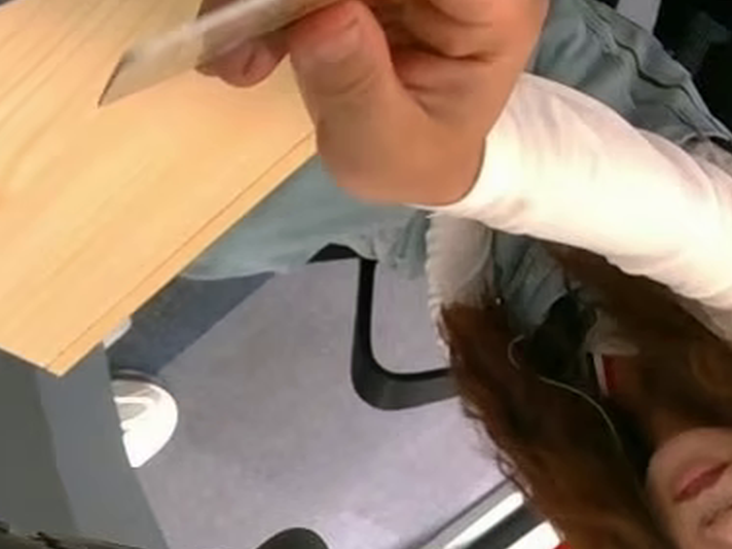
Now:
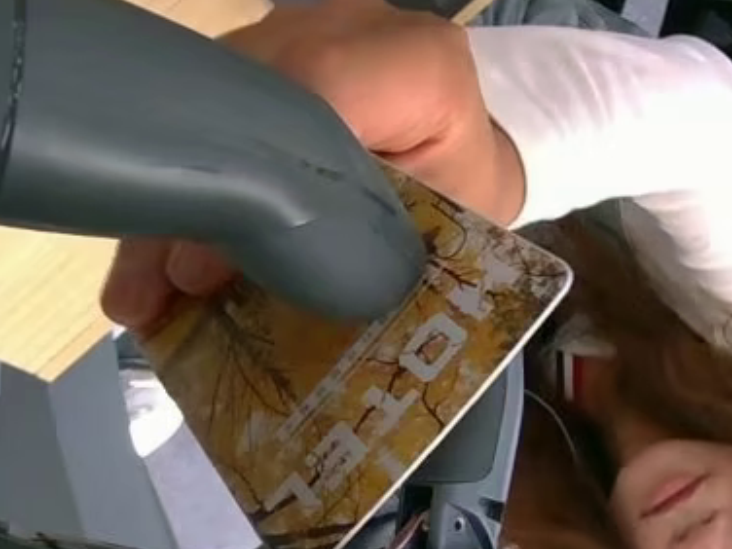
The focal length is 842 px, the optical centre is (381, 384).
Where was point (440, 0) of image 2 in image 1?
out of view
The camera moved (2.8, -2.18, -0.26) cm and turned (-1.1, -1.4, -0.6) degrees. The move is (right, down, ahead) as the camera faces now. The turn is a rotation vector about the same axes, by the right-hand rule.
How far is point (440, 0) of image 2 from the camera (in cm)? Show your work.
Match in image 1: out of view, so can't triangulate
Depth ≈ 59.3 cm
